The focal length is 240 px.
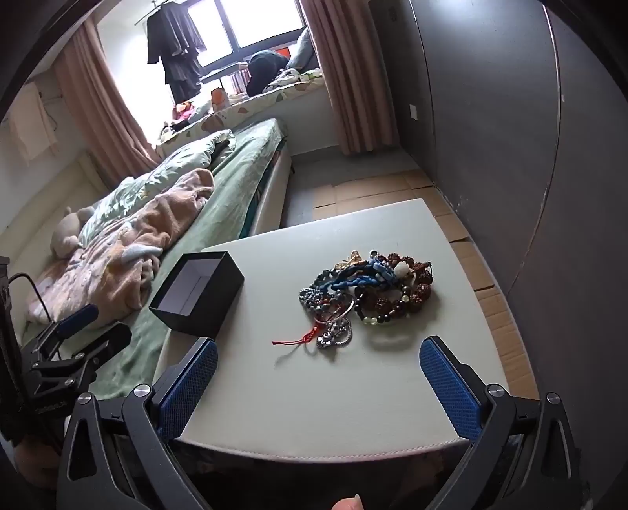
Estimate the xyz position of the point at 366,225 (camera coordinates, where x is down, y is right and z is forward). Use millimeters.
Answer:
(-71, 76, 370)

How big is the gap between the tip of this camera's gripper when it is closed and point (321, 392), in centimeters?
12.3

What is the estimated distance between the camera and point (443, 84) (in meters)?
0.631

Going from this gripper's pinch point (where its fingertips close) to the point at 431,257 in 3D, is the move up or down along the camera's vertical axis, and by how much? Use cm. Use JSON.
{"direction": "up", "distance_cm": 5.3}

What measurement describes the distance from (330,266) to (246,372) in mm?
178

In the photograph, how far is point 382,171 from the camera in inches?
54.39

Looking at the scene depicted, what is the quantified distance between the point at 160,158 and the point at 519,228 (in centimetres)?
235.6

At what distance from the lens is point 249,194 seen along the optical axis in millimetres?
794

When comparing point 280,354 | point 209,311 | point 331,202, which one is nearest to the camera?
point 280,354

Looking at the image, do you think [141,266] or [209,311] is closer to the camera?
[209,311]

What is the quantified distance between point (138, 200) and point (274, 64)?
1.580 m

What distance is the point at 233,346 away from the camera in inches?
11.20

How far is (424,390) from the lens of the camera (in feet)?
0.619

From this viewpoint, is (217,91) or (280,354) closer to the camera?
(280,354)

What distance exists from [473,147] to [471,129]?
64 mm

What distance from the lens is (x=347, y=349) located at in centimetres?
24.5

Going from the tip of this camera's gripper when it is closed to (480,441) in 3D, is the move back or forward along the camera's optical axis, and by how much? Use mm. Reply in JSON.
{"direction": "back", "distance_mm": 90}

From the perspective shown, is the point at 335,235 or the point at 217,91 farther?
the point at 217,91

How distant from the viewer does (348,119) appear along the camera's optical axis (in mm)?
1351

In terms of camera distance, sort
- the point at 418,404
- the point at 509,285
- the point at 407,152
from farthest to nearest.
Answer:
the point at 407,152 → the point at 509,285 → the point at 418,404

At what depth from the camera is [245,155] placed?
89.8cm

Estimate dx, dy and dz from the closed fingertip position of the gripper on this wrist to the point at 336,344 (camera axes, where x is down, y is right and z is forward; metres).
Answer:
(0.043, 0.019, 0.123)

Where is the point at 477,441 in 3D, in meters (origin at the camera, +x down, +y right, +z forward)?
(0.045, 0.042, 0.041)

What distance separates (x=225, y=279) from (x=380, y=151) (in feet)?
5.420

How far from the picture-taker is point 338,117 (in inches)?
52.84

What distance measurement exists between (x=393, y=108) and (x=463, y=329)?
1716 mm

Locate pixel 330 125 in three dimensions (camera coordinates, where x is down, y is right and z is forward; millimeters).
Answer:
(-1048, 94, 1528)
